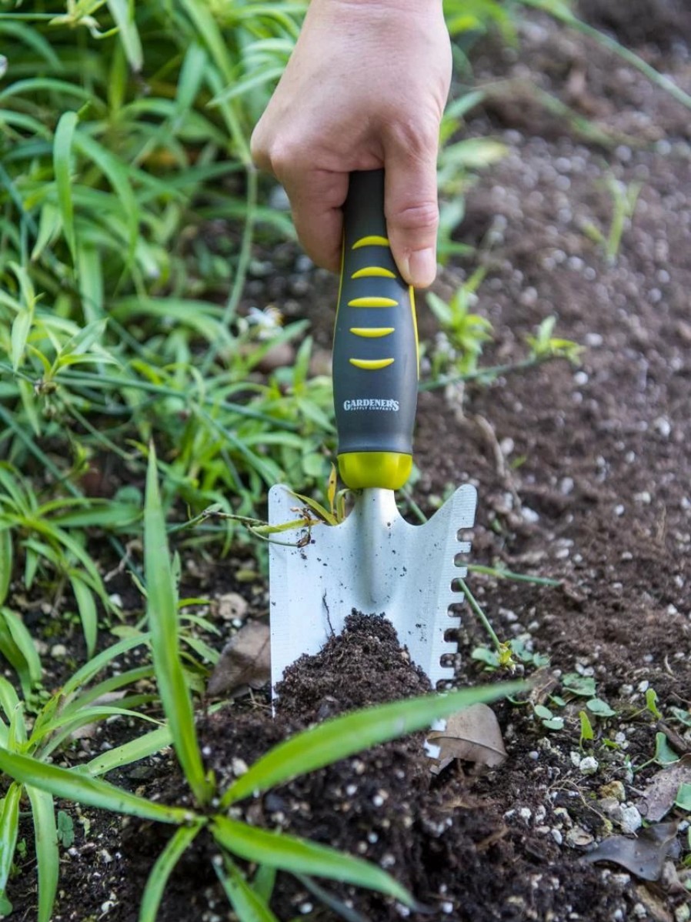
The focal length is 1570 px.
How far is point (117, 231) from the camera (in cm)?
85.1
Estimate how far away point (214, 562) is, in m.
0.765
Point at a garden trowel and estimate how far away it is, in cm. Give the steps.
Pixel: (372, 472)
Edges: (379, 170), (431, 683)
Size in the image = √((431 − 379)² + (683 − 170)²) = 516 px
Real size ≈ 21.8 cm
Depth = focal length × real size ÷ size in the image = 1570 × 21.8 ÷ 516 = 66.3 cm
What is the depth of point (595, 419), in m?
0.827
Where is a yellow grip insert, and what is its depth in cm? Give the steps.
Pixel: (374, 469)
Edges: (338, 469), (411, 469)
Size in the image = 411 − 338 = 73 px
Real size ≈ 3.1 cm
Depth = focal length × real size ÷ size in the image = 1570 × 3.1 ÷ 73 = 66.7 cm
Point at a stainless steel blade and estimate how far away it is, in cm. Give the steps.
Pixel: (368, 576)
Edges: (271, 595), (468, 550)
Size in the image = √((468 − 271)² + (595 − 550)²) = 202 px
Real size ≈ 8.5 cm
Depth = focal length × real size ÷ size in the image = 1570 × 8.5 ÷ 202 = 66.1 cm
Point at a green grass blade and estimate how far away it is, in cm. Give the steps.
Pixel: (168, 636)
Edges: (152, 445), (199, 802)
Size in the image = √((199 − 152)² + (802 − 445)²) = 360 px
Real size ≈ 12.7 cm
Depth = focal length × real size ÷ size in the image = 1570 × 12.7 ÷ 360 = 55.4 cm
